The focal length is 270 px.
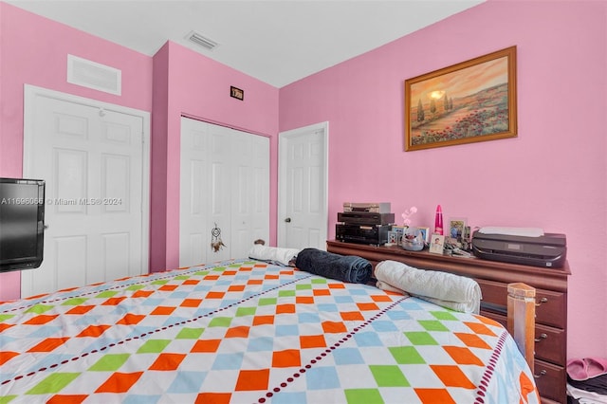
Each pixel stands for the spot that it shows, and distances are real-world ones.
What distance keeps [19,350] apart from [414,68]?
9.73 feet

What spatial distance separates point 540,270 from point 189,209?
2.89 metres

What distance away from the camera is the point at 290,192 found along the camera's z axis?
141 inches

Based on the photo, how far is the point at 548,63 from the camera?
1819mm

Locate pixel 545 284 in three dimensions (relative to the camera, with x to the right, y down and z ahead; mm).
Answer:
(1310, 449, 1469)

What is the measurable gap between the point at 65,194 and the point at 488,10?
3796 mm

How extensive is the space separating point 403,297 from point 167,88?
2755mm

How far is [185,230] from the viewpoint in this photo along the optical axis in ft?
9.34

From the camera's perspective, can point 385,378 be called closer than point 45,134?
Yes

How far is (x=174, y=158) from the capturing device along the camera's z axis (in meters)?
2.71

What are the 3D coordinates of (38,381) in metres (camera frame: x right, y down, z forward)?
(-0.66, 0.45, 0.68)

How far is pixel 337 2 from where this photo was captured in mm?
2113

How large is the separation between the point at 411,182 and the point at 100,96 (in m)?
3.03

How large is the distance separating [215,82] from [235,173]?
1.02m

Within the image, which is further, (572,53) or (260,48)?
(260,48)

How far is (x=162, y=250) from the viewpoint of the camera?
107 inches

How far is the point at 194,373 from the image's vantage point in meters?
0.71

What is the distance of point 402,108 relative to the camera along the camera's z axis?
2.51 m

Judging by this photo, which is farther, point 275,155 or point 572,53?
point 275,155

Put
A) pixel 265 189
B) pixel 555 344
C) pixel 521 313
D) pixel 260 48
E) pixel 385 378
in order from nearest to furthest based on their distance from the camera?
pixel 385 378 → pixel 521 313 → pixel 555 344 → pixel 260 48 → pixel 265 189

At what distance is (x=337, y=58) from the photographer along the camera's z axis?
9.54ft

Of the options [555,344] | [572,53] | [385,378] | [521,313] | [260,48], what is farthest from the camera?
[260,48]

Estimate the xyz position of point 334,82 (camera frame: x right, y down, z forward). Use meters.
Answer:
(0.34, -1.33, 3.04)
